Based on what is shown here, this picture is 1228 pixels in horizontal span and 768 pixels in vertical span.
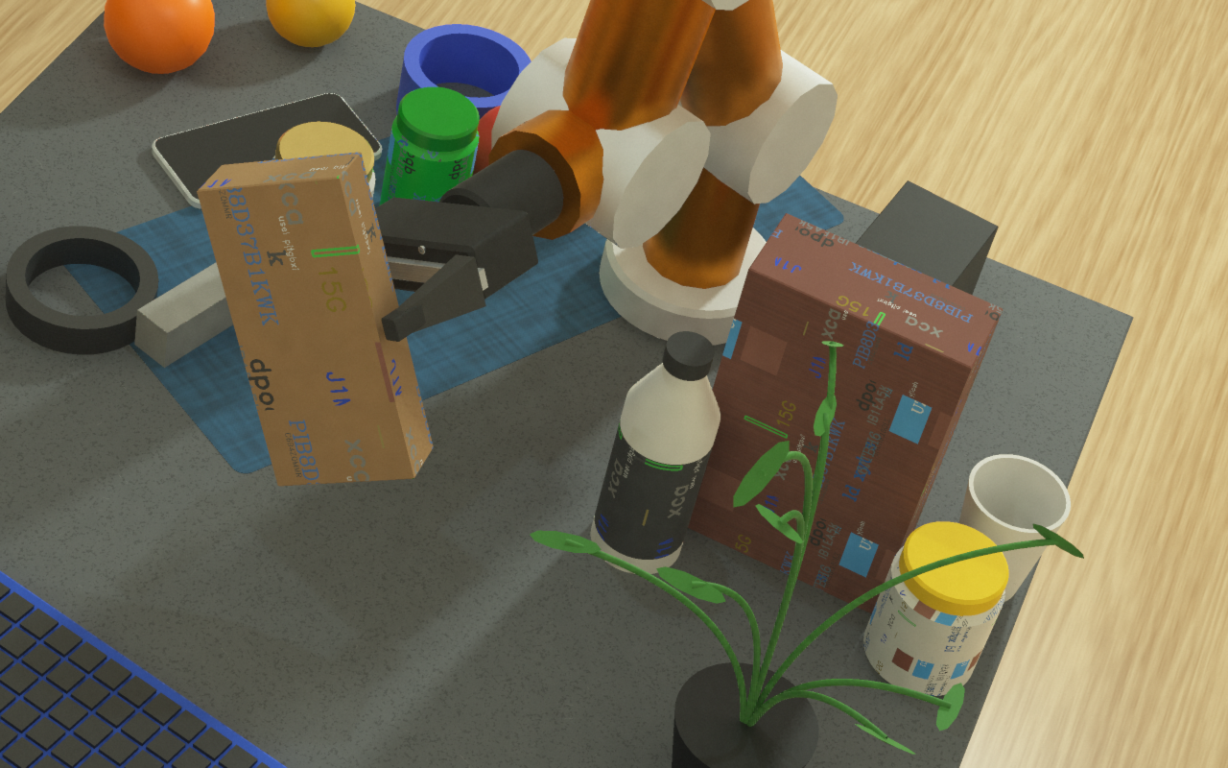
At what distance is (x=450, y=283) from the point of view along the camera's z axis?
144.8 cm

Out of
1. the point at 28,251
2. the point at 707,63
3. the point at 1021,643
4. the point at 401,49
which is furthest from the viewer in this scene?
the point at 1021,643

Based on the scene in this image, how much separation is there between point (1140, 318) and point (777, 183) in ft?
4.224

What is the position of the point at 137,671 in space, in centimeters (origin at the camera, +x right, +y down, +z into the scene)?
(-28.2, 17.0, 151.4)

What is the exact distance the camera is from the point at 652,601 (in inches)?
64.74

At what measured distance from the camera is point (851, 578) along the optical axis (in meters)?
1.658

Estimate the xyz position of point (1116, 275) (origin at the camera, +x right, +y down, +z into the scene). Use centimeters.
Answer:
(58.4, -12.7, 297.6)

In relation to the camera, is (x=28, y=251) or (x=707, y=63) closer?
(x=707, y=63)

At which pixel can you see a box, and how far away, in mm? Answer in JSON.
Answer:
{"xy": [879, 412], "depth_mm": 1562}

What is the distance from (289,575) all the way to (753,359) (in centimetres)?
32.1

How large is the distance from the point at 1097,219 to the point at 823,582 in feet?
4.840

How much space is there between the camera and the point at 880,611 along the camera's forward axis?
1614mm

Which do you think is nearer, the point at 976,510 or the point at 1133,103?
the point at 976,510

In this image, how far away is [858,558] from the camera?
5.396ft

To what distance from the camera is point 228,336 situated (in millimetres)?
1741

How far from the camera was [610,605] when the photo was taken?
163.6 cm

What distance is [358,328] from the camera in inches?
56.19

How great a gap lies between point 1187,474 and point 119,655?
5.055ft
